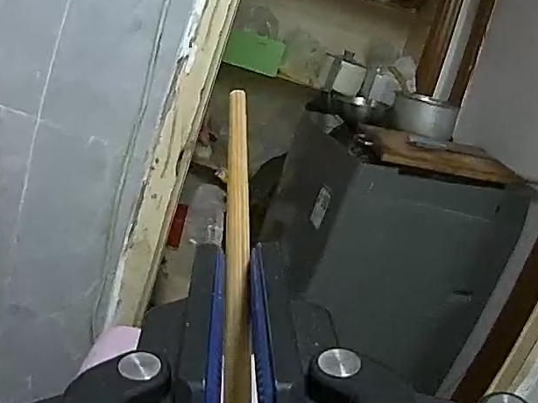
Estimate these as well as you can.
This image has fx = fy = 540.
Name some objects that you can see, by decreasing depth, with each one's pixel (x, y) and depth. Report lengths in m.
- metal pot: [356, 111]; 1.420 m
- metal pot: [426, 116]; 1.365 m

